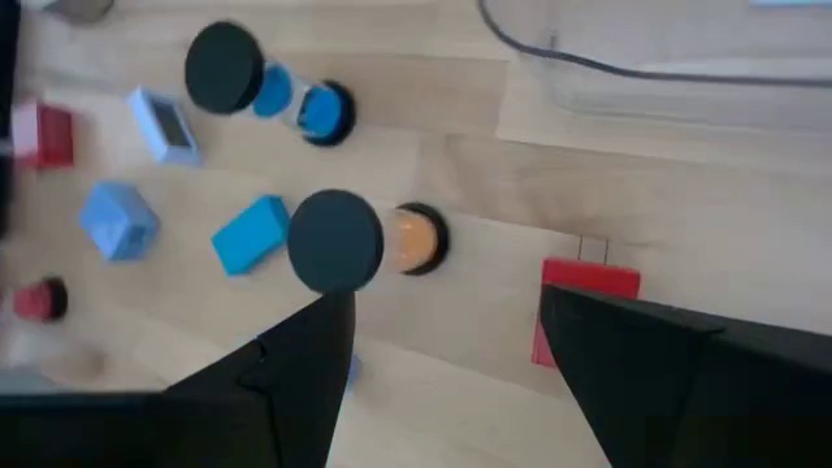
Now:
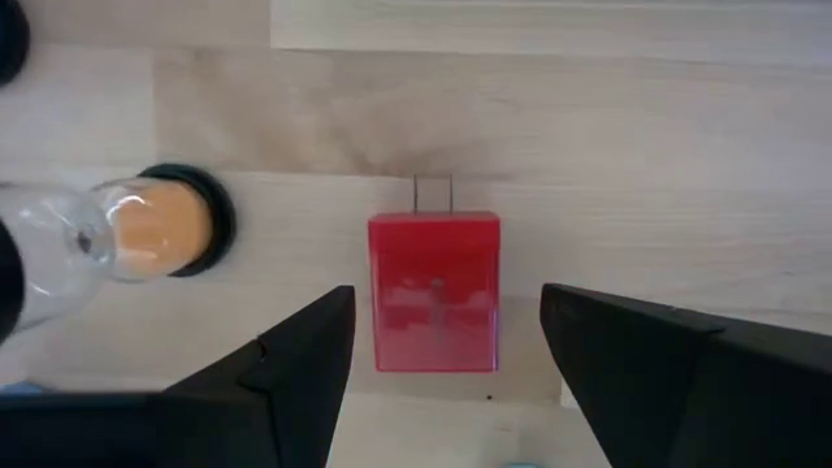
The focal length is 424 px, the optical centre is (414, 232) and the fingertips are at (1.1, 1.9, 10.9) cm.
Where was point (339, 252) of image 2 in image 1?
[518, 278]
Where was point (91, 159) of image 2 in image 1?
[371, 193]
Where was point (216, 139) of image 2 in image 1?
[450, 191]
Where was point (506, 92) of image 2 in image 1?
[657, 185]
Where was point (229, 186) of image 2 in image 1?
[451, 222]
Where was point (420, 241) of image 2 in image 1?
[580, 277]
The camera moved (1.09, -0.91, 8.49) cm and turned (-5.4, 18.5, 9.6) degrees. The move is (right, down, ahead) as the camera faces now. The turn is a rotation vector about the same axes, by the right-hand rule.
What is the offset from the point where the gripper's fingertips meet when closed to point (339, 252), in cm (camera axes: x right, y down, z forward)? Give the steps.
Same point in image 1: (518, 278)
Lens distortion: small
Without the rotation = (518, 278) rotated by (5.4, -18.5, -9.6) degrees = (382, 231)
Shift in x = 382 - 339 = 43 px
Pixels from centre = 382 - 414 = -32 px
Depth = (focal length * move right - pixels from centre * move ahead) / shift = (424 * 1.09 - (-32) * 8.49) / 43 = (462.16 - (-271.68)) / 43 = 733.84 / 43 = 17.1 cm
Right of the camera = (x - centre x) * depth / focal length = (339 - 414) * 17.1 / 424 = -3.0 cm
Down from the camera = (y - centre y) * depth / focal length = (252 - 232) * 17.1 / 424 = 0.8 cm
Offset = (right, down, depth) - fingertips = (-3.0, 0.8, 17.1) - (1.1, 1.9, 10.9) = (-4.1, -1.1, 6.2) cm
Is that point where the fingertips would close? no
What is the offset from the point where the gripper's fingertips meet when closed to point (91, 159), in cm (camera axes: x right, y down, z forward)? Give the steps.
Same point in image 1: (371, 193)
Lens distortion: small
Without the rotation = (371, 193) rotated by (5.4, -18.5, -9.6) degrees = (211, 167)
Shift in x = 211 - 91 = 120 px
Pixels from centre = 211 - 414 = -203 px
Depth = (focal length * move right - pixels from centre * move ahead) / shift = (424 * 1.09 - (-203) * 8.49) / 120 = (462.16 - (-1723.47)) / 120 = 2185.63 / 120 = 18.2 cm
Right of the camera: about -14.0 cm
Down from the camera: about -3.2 cm
Offset = (right, down, depth) - fingertips = (-14.0, -3.2, 18.2) - (1.1, 1.9, 10.9) = (-15.1, -5.1, 7.3) cm
Is that point where the fingertips would close? no
